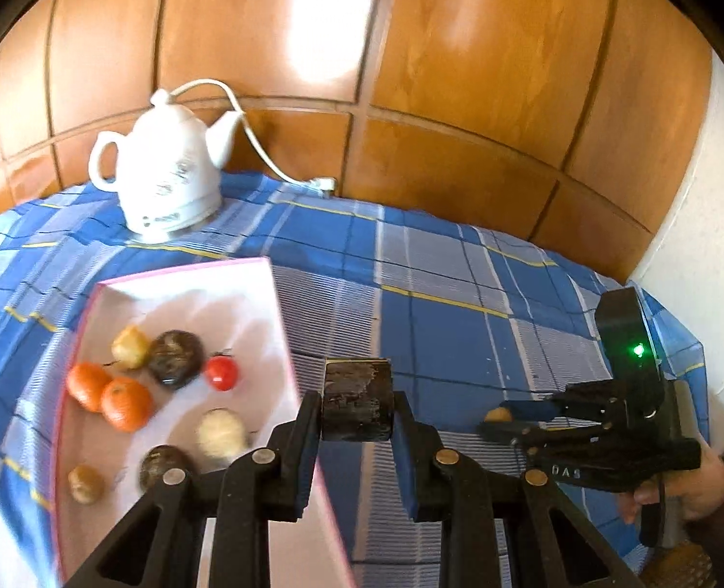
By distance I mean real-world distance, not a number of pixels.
The vector from point (530, 352) to point (191, 506) has a length of three hundred forty-nine millimetres.
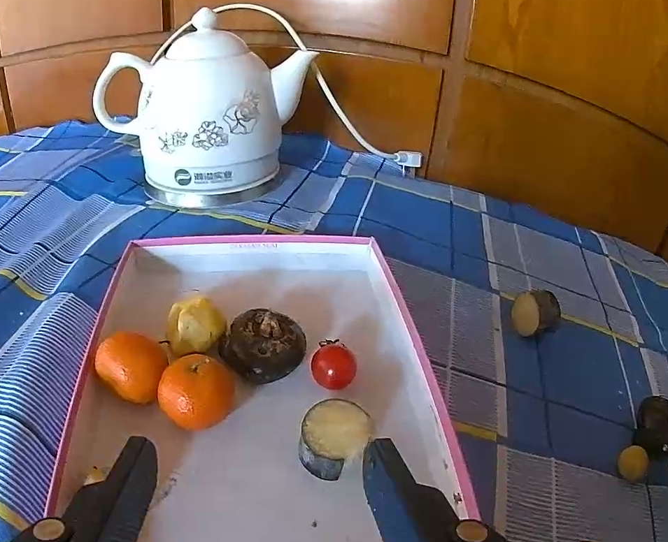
The vector from point (226, 297) to point (57, 274) has a length of one hundred fifty-three millimetres.
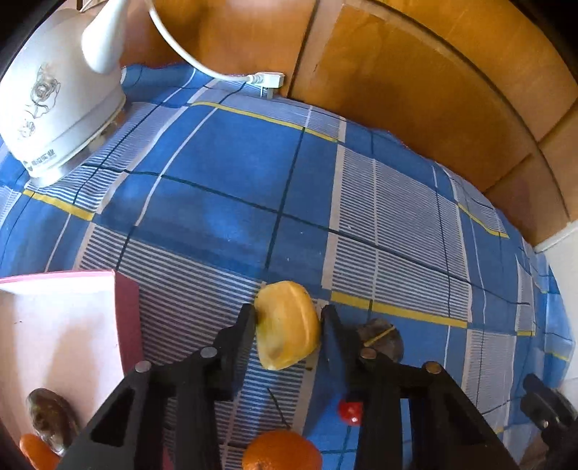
The vector from point (105, 294) to point (195, 178) has a length of one hundred three millimetres.
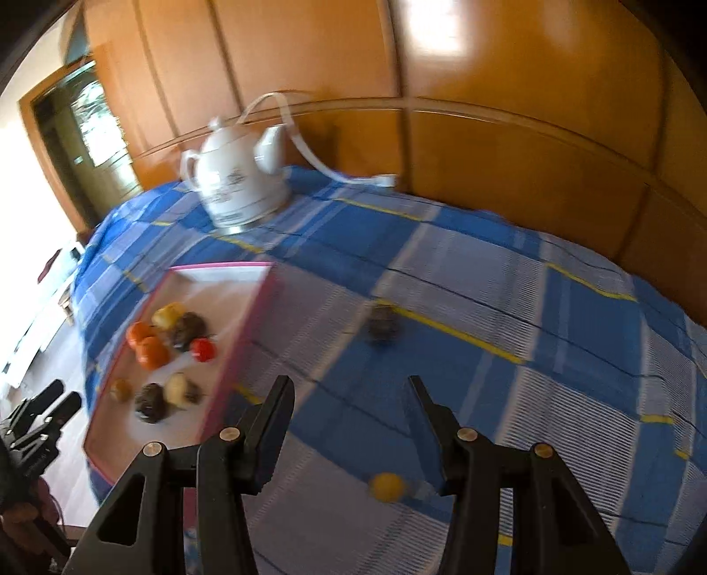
The vector from point (260, 268) to point (125, 247) has a length of five hundred sixty-six millimetres.
